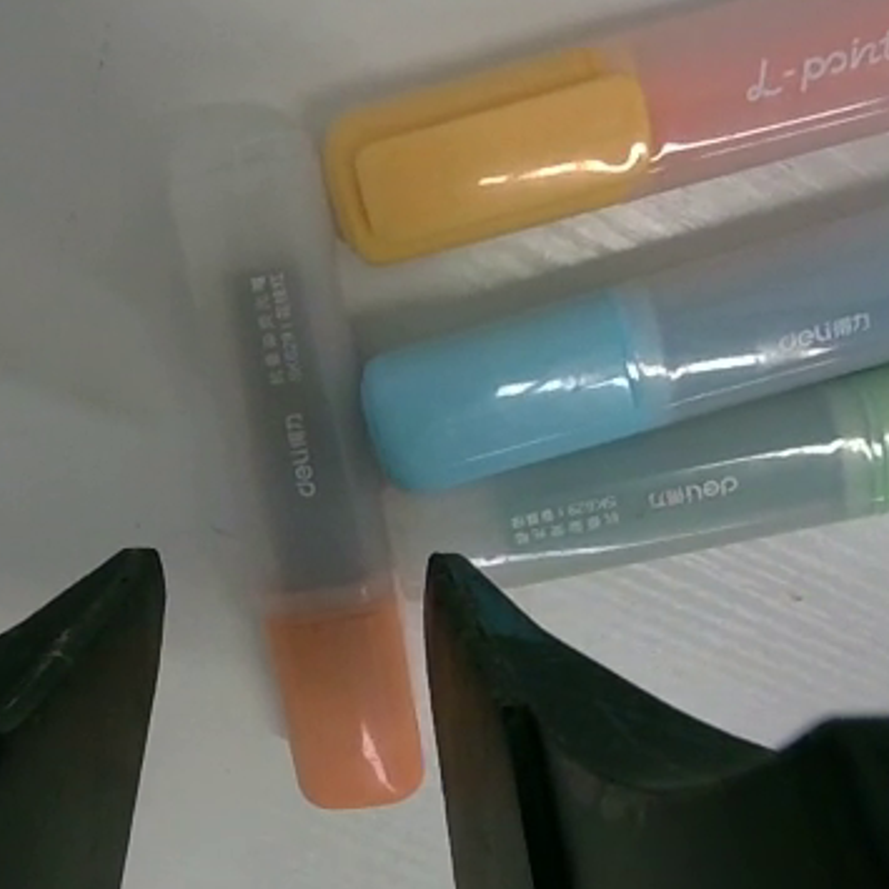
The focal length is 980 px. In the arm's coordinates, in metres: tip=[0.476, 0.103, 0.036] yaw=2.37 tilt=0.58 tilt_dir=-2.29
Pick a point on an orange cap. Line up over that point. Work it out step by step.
Orange cap: pixel (349, 707)
Spot straight below the gripper: (294, 538)
Error right in the picture: about 0.009 m
Error up in the picture: about -0.031 m
Picture right, in the arm's axes = (cos(yaw), sin(yaw)) = (cos(2.37), sin(2.37)) = (-0.717, 0.697)
Picture up, in the arm's axes = (-sin(yaw), cos(yaw)) = (-0.697, -0.717)
Move = error right * picture right + error up * picture up = 0.009 * (-0.717, 0.697) + (-0.031) * (-0.697, -0.717) = (0.015, 0.028) m
New position = tip + move = (0.476, 0.103) + (0.015, 0.028) = (0.491, 0.131) m
Distance to move = sqrt(0.015^2 + 0.028^2) = 0.032 m
Lined up before moving (within 0.02 m)? 0.032 >= 0.02, so no
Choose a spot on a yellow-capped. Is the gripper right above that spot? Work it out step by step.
Yellow-capped: pixel (699, 98)
Spot straight below the gripper: (294, 538)
Error right in the picture: about 0.058 m
Error up in the picture: about 0.068 m
Picture right, in the arm's axes = (cos(yaw), sin(yaw)) = (cos(2.37), sin(2.37)) = (-0.717, 0.697)
Picture up, in the arm's axes = (-sin(yaw), cos(yaw)) = (-0.697, -0.717)
Move = error right * picture right + error up * picture up = 0.058 * (-0.717, 0.697) + 0.068 * (-0.697, -0.717) = (-0.089, -0.008) m
New position = tip + move = (0.476, 0.103) + (-0.089, -0.008) = (0.387, 0.095) m
Distance to move = sqrt((-0.089)^2 + (-0.008)^2) = 0.089 m
Lined up (within 0.02 m)? 0.089 >= 0.02, so no
